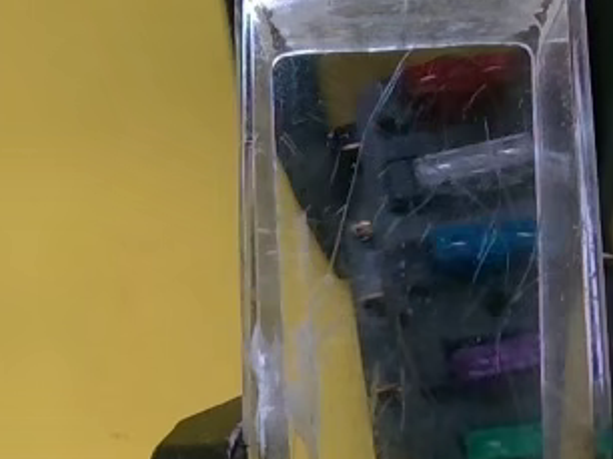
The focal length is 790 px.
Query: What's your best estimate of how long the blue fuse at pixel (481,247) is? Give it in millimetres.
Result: Roughly 13 millimetres
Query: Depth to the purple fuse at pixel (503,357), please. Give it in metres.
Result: Roughly 0.101 metres
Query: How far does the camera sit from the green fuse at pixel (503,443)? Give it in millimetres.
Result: Roughly 101 millimetres
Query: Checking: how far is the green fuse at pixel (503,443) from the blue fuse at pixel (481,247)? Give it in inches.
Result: Roughly 1.0 inches
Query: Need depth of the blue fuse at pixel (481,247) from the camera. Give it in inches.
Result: Roughly 4.0 inches
